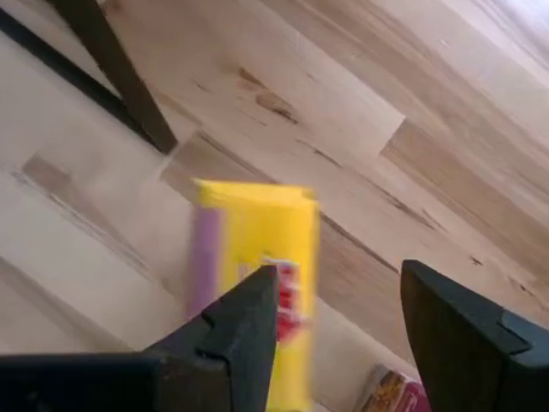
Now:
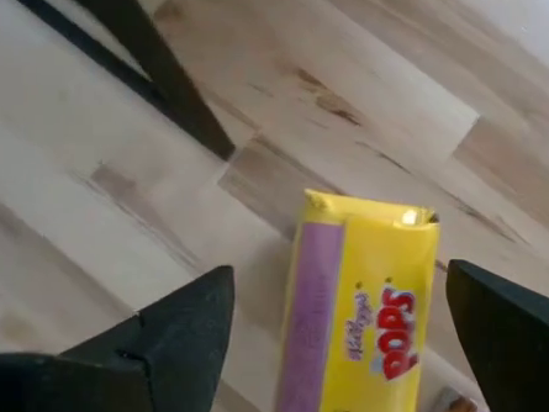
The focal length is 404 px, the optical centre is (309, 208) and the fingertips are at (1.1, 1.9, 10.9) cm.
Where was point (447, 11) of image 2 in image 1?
[376, 23]
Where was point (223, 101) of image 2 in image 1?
[167, 97]
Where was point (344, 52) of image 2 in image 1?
[284, 55]
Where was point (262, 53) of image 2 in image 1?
[205, 53]
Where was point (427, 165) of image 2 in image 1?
[360, 162]
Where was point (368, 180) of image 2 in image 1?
[305, 175]
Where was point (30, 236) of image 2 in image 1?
out of view
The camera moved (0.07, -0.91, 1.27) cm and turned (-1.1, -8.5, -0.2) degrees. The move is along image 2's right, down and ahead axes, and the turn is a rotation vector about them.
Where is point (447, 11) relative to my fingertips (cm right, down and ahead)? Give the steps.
In image 1: (376, 23)
Lens distortion: small
Without the rotation = (376, 23) rotated by (1.1, 8.5, 0.2) degrees = (441, 7)
Disparity in x = 441 − 447 = -6 px, too small to triangulate
Depth ≈ 25.3 cm
Right of the camera = (x − centre x) × depth ÷ focal length = (447 − 309) × 25.3 ÷ 404 = 8.6 cm
Down from the camera = (y − centre y) × depth ÷ focal length = (11 − 208) × 25.3 ÷ 404 = -12.3 cm
Offset = (right, down, depth) − fingertips = (8.6, -12.3, 25.3) − (1.1, 1.9, 10.9) = (7.5, -14.2, 14.4) cm
Between the fingers? no
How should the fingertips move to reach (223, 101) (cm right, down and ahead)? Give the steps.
In image 1: (167, 97)
Lens distortion: small
Without the rotation = (167, 97) rotated by (1.1, 8.5, 0.2) degrees = (231, 93)
Disparity in x = 231 − 223 = 8 px, too small to triangulate
Depth ≈ 24.6 cm
Right of the camera = (x − centre x) × depth ÷ focal length = (223 − 309) × 24.6 ÷ 404 = -5.2 cm
Down from the camera = (y − centre y) × depth ÷ focal length = (101 − 208) × 24.6 ÷ 404 = -6.5 cm
Offset = (right, down, depth) − fingertips = (-5.2, -6.5, 24.6) − (1.1, 1.9, 10.9) = (-6.3, -8.4, 13.7) cm
Between the fingers? no
